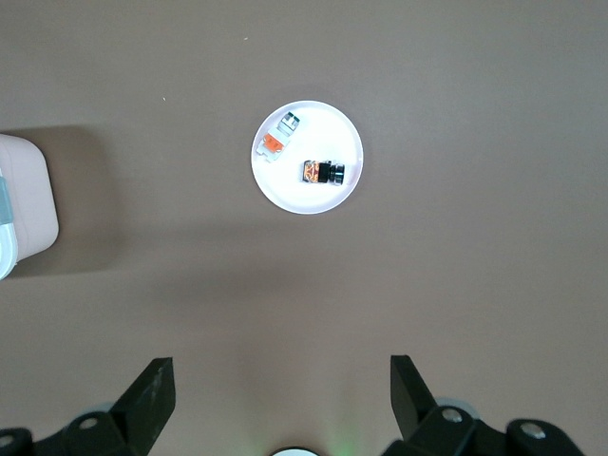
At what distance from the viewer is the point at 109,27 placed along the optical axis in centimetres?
59.3

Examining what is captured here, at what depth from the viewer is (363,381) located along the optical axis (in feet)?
2.28

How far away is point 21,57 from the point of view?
604 mm

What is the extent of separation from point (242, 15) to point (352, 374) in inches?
25.81

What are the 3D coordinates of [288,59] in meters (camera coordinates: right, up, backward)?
(-0.029, 0.278, -0.597)

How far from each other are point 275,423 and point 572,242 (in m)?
0.64

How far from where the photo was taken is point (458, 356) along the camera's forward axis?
68.2cm

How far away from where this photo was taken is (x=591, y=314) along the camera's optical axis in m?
0.66

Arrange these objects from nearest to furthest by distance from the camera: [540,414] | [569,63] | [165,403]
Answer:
1. [165,403]
2. [569,63]
3. [540,414]

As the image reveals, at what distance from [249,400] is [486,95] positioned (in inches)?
27.28

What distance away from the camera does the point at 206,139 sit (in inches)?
24.49

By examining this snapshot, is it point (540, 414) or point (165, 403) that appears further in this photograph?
point (540, 414)

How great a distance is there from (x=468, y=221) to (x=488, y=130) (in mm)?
156

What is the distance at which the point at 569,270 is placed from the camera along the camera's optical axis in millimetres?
648

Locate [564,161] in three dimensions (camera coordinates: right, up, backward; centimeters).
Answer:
(43.7, 11.6, -61.5)

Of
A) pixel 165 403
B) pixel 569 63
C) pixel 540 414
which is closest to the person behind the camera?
pixel 165 403

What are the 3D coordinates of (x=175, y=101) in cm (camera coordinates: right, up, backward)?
(-21.9, 21.5, -61.2)

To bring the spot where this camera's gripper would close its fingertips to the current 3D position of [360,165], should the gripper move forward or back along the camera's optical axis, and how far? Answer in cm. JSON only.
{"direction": "forward", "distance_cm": 44.9}

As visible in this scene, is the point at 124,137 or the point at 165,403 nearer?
the point at 165,403

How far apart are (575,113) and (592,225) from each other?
19.5cm

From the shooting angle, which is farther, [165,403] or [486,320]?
[486,320]

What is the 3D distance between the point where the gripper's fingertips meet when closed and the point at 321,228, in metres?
0.49

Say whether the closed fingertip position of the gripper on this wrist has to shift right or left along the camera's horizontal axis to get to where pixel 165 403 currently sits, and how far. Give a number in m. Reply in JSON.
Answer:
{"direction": "left", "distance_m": 0.043}

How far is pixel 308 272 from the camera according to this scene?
2.162 ft

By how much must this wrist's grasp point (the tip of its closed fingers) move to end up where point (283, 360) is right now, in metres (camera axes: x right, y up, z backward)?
(-0.031, -0.187, -0.526)

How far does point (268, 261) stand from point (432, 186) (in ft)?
1.03

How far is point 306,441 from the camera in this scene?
2.362 ft
